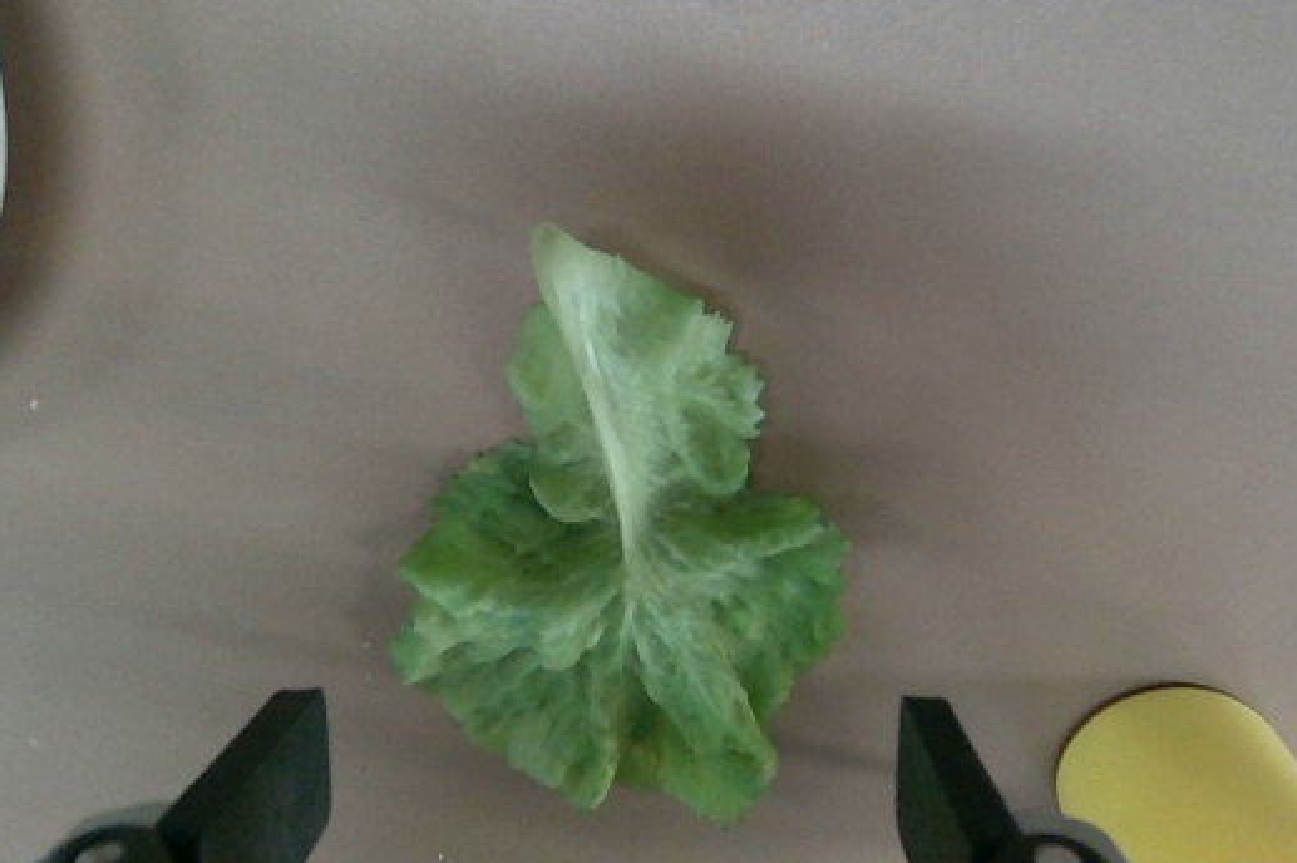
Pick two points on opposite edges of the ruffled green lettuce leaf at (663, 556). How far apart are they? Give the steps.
True size ≈ 11.2 cm
Endpoints: (458, 473), (839, 628)
Apparent size = √((839 − 458)² + (628 − 473)²) = 411 px
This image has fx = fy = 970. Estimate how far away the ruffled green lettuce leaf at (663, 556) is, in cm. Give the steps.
Depth = focal length × true size ÷ apparent size = 970 × 11.2 ÷ 411 = 26.4 cm
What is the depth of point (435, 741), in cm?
29.3
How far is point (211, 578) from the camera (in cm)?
27.6
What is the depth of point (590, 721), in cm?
27.1
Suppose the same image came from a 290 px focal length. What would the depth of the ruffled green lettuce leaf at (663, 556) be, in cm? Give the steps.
Depth = focal length × true size ÷ apparent size = 290 × 11.2 ÷ 411 = 7.9 cm
